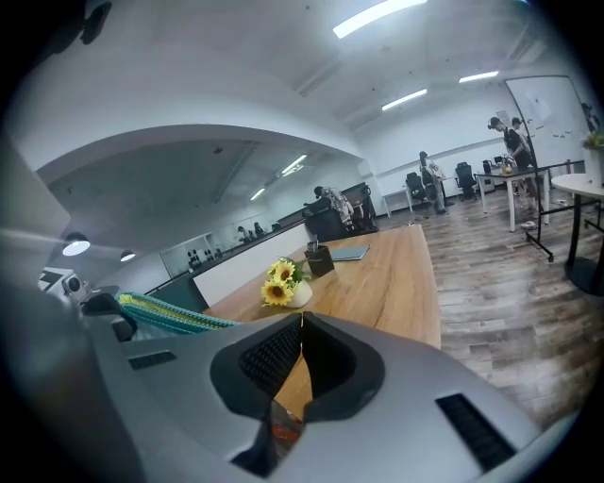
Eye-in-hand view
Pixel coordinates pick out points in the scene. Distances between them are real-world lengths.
1. How far is it from the spot at pixel 271,328 over to the spot at pixel 298,236?
~4.3 feet
2. How far back from the spot at pixel 298,236 is the spot at pixel 386,203 along the optical axis?
~9.6 feet
3. How far does the spot at pixel 226,175 sit from the spot at pixel 258,144?
~4.4 feet
4. Checking: how far is the spot at pixel 258,144 from my camera right now?
~9.0 feet
5. Has the spot at pixel 226,175 got more than 7 feet of space between it and the camera? Return a boolean.
true
6. Of the two, the spot at pixel 271,328 and the spot at pixel 196,193, which one is farther back?
the spot at pixel 196,193
7. How much is the distance from the spot at pixel 386,203 to the spot at pixel 196,193?
~19.1 feet
8. what depth is the spot at pixel 410,141 at
~10.2 feet
